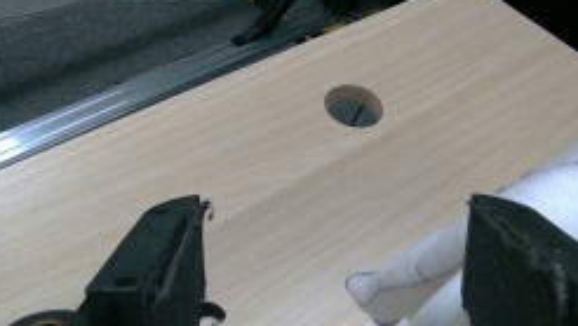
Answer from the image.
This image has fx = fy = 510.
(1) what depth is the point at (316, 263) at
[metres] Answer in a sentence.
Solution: The estimated depth of the point at (316, 263) from the camera is 0.329 m.
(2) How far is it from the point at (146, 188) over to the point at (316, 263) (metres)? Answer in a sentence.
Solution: Taking depth into account, the point at (146, 188) and the point at (316, 263) are 0.127 m apart.
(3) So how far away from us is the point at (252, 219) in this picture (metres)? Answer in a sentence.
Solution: The point at (252, 219) appears at a camera distance of 0.345 m.
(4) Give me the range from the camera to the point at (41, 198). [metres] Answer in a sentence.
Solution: The camera is separated from the point at (41, 198) by 0.337 m.
